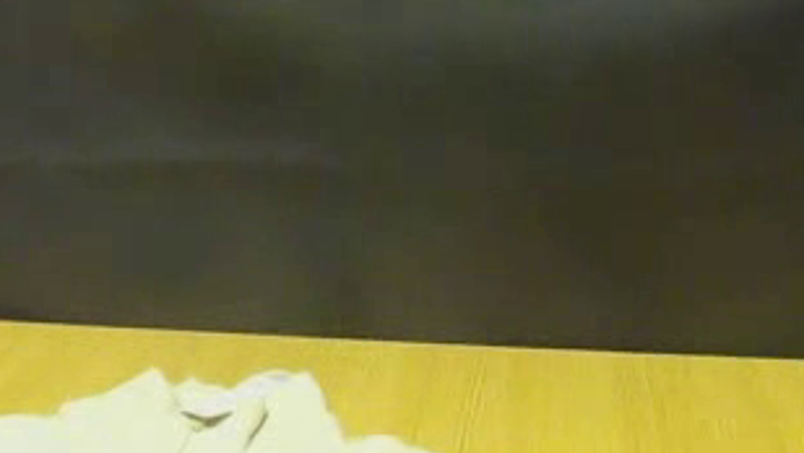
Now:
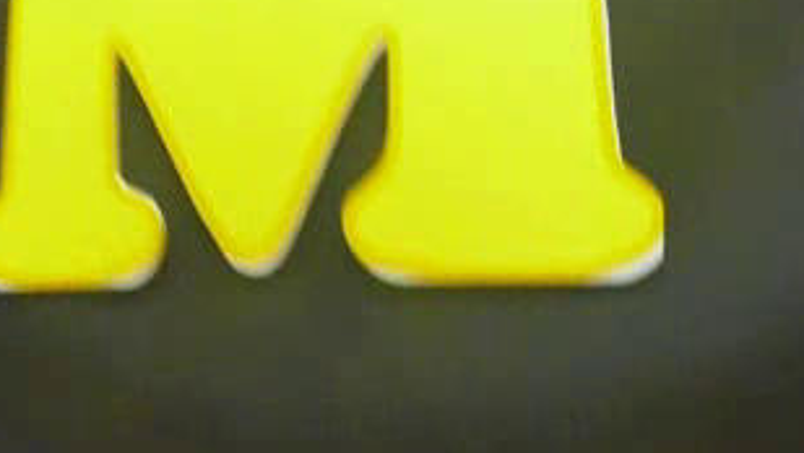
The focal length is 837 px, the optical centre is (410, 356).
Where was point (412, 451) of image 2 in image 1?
[459, 89]
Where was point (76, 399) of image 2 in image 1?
[228, 60]
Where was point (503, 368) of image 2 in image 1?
[520, 32]
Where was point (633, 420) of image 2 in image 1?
[612, 73]
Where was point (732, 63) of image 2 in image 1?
out of view
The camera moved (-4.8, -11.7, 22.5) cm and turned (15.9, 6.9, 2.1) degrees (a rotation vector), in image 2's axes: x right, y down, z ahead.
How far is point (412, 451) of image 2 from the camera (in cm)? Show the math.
Same point in image 1: (459, 89)
Lens distortion: too large to triangulate
Depth by eye: about 45.8 cm
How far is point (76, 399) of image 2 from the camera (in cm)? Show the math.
Same point in image 1: (228, 60)
Lens distortion: too large to triangulate
Depth by eye: about 46.2 cm
